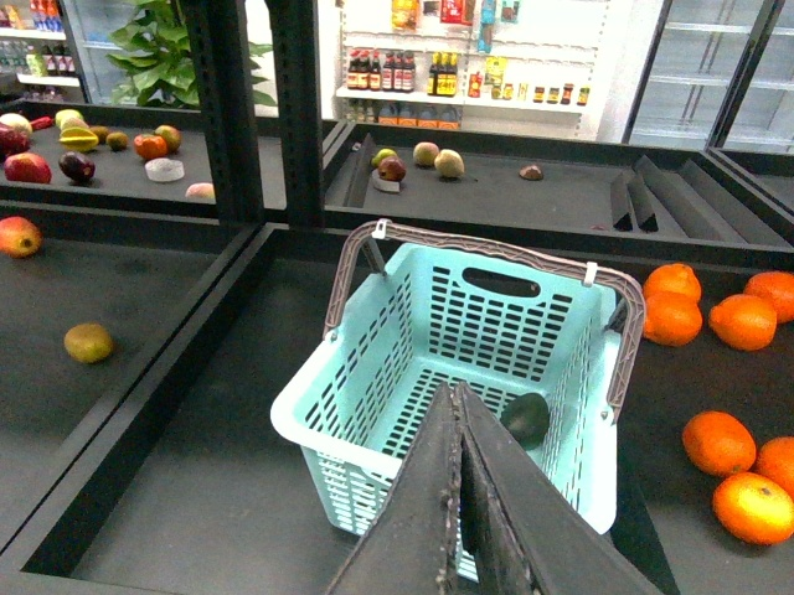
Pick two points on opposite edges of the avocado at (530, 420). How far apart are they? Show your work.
Real size ≈ 5.7 cm
Endpoints: (511, 401), (545, 434)
Apparent size = √((545 − 511)² + (434 − 401)²) = 47 px
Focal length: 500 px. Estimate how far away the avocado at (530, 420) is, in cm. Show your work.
Depth = focal length × real size / apparent size = 500 × 5.7 / 47 = 60.6 cm
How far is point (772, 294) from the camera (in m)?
0.89
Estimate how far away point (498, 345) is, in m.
0.72
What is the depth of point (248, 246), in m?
0.97
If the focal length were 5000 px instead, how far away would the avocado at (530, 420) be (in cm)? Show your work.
Depth = focal length × real size / apparent size = 5000 × 5.7 / 47 = 606.4 cm
